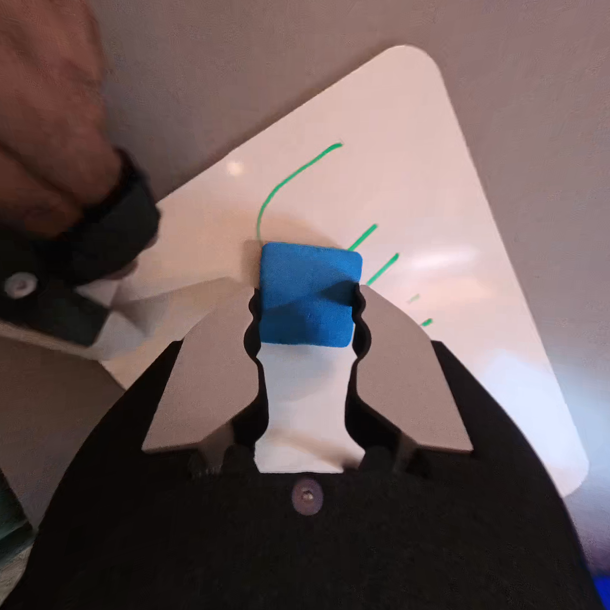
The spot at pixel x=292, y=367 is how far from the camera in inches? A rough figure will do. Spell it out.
Six inches.

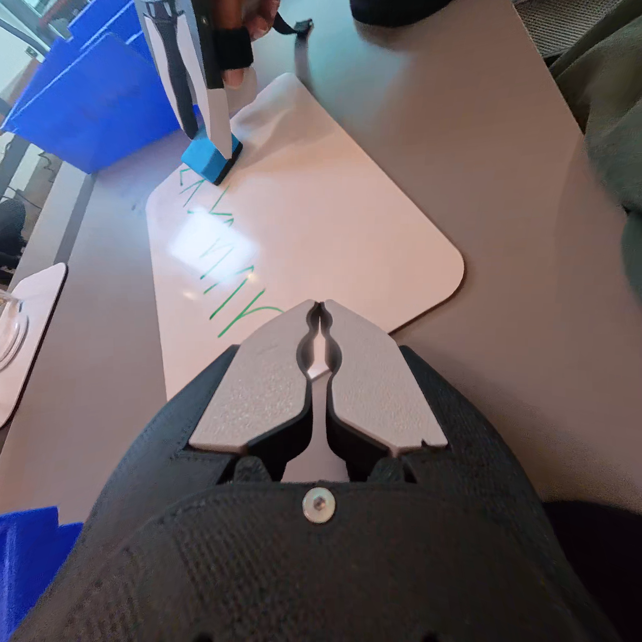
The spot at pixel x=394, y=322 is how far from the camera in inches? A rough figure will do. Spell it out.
Six inches.

